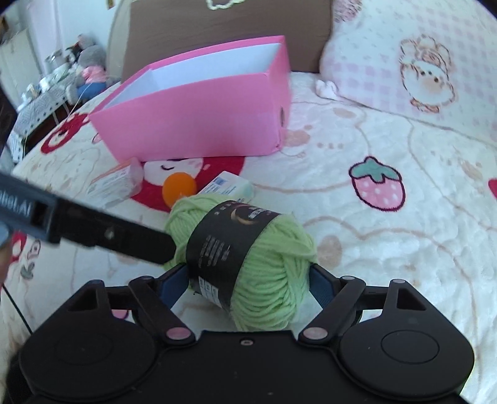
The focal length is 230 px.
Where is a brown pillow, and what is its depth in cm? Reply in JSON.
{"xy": [164, 28], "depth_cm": 42.7}
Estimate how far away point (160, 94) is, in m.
0.23
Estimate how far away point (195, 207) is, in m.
0.15
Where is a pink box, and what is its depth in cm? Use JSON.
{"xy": [220, 100], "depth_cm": 22.7}
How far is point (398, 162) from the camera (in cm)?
22.8
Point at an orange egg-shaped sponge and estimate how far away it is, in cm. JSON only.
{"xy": [178, 185], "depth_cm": 24.6}
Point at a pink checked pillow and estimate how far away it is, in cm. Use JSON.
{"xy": [390, 58], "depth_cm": 24.6}
